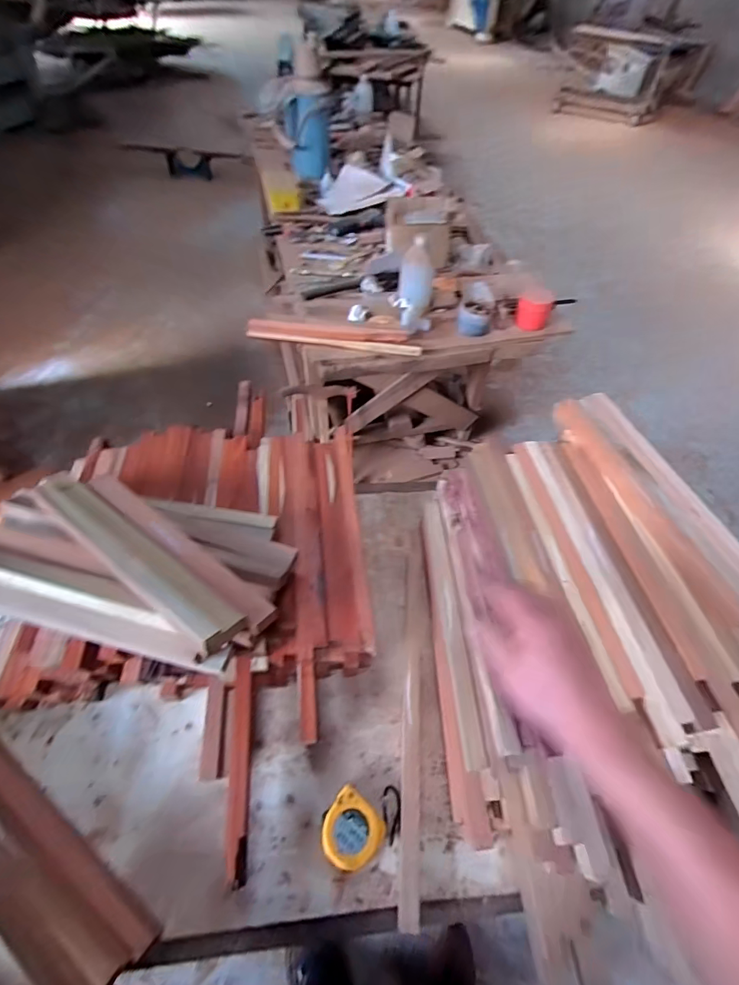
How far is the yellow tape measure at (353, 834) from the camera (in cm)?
49.8
